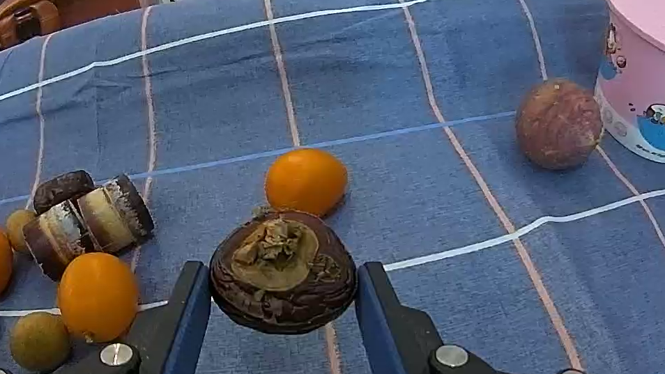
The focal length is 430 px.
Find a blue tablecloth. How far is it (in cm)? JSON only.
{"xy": [518, 333], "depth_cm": 13.8}
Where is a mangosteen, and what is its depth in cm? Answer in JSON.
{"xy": [284, 281], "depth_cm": 10.6}
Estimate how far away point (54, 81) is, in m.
0.283
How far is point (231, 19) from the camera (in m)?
0.275
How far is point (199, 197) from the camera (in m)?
0.229
